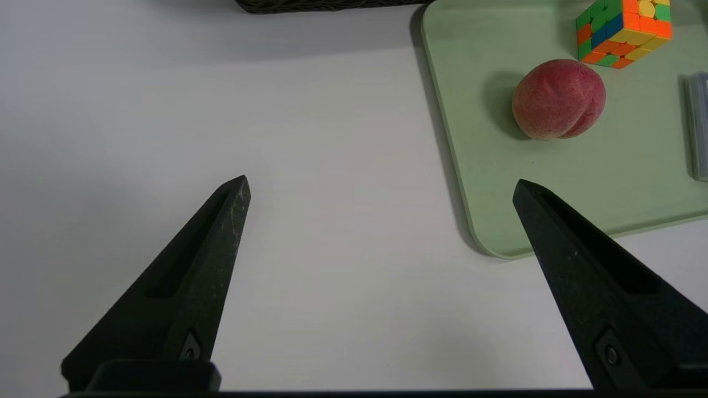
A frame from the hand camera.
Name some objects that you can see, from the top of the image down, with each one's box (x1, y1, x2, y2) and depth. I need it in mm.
1. green tray: [423, 0, 708, 258], 366 mm
2. colorful puzzle cube: [576, 0, 672, 69], 343 mm
3. red peach: [512, 59, 606, 140], 296 mm

